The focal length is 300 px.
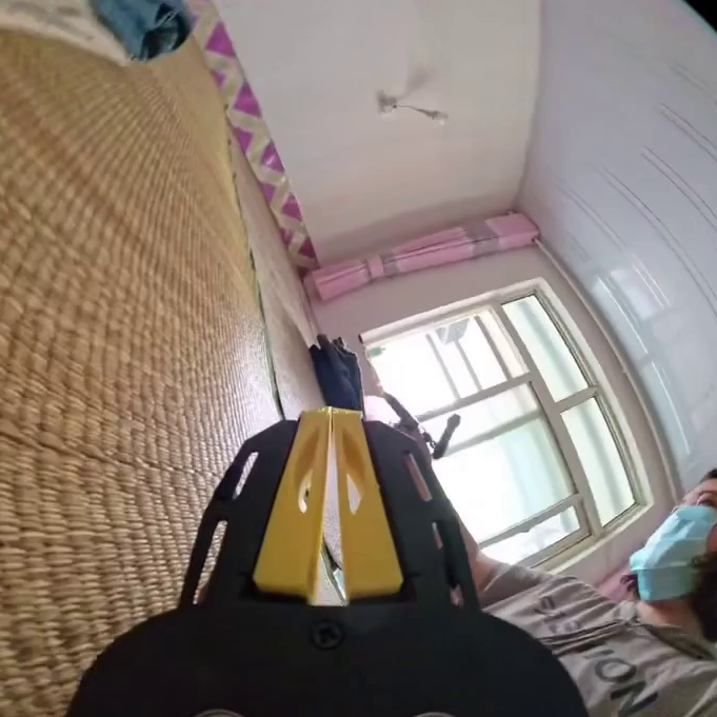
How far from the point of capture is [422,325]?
8.570 ft

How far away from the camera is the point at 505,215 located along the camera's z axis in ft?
9.56

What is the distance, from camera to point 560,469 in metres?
2.00

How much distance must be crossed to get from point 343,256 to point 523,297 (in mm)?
1801

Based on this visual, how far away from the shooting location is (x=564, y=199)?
215.7 cm

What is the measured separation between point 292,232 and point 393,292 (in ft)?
3.36

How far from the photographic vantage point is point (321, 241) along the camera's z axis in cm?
260.2

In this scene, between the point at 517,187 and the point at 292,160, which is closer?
the point at 292,160

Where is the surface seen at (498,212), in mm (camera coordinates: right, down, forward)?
(1514, -1616, 2872)

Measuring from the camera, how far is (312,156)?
191.5 cm

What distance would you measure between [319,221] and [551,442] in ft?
8.72

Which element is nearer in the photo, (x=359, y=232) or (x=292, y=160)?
(x=292, y=160)

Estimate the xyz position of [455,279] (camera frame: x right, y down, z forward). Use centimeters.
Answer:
(89.4, -74.3, 265.9)

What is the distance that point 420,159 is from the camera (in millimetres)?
2189

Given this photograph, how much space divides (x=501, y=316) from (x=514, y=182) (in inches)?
57.31

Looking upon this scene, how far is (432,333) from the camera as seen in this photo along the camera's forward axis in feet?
8.78

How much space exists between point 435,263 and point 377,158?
1.07 meters

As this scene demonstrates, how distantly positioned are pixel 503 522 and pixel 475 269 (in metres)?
2.23

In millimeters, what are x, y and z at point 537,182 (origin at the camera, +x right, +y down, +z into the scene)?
(1751, -1772, 2386)

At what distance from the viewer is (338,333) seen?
253.0cm
